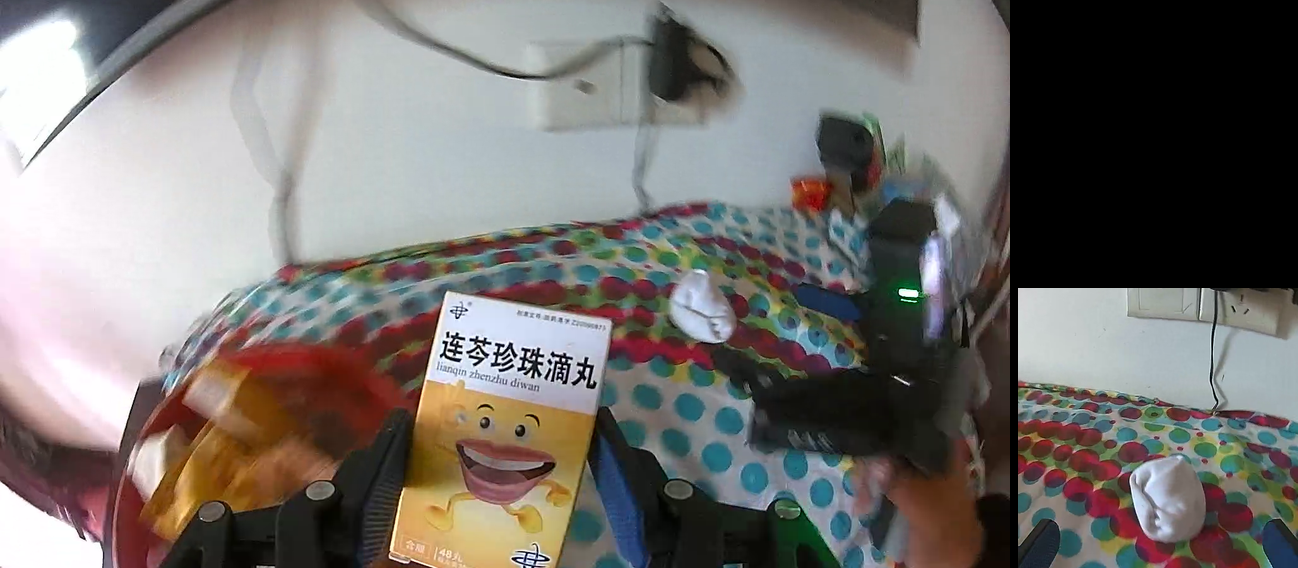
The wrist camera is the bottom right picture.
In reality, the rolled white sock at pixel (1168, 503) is 5.2 cm wide.
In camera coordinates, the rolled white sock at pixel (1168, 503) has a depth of 15.9 cm.
